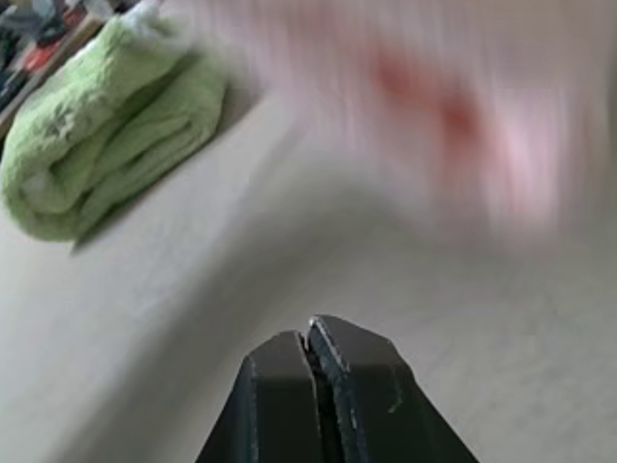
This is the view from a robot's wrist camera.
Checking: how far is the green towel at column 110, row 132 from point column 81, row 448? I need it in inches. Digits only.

8

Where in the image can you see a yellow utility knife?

not found

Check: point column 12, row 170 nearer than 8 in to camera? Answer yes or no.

no

